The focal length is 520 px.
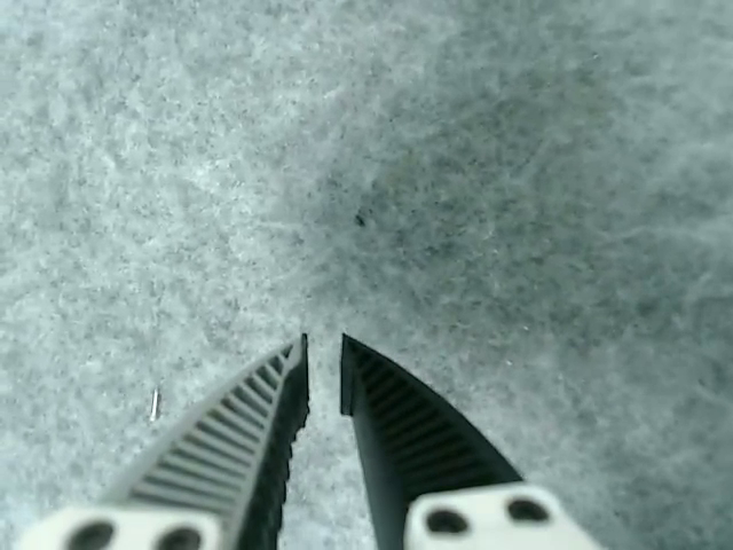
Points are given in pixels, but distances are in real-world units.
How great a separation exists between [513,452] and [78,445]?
0.387 feet

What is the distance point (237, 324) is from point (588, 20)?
0.343 ft

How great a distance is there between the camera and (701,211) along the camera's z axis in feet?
0.358

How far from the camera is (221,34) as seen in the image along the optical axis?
12.2cm

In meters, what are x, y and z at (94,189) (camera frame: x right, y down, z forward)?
(-0.067, -0.021, 0.134)

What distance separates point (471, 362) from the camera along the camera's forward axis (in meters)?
0.122

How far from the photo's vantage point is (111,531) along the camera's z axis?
68 millimetres

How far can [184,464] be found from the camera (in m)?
0.082

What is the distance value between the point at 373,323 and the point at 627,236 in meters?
0.059

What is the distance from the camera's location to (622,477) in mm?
120

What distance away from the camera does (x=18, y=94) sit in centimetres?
13.6

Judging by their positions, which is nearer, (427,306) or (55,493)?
(427,306)

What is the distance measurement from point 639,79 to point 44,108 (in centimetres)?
14.1

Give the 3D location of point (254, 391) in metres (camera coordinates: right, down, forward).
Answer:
(-0.020, 0.024, 0.102)

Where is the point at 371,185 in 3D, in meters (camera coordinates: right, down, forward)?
(0.004, -0.020, 0.121)

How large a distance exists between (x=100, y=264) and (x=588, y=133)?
12.2 centimetres

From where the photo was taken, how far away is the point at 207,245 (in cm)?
13.1

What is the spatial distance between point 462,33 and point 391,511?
0.315ft

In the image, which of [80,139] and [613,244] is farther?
[80,139]

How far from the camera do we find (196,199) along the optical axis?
12.9 centimetres
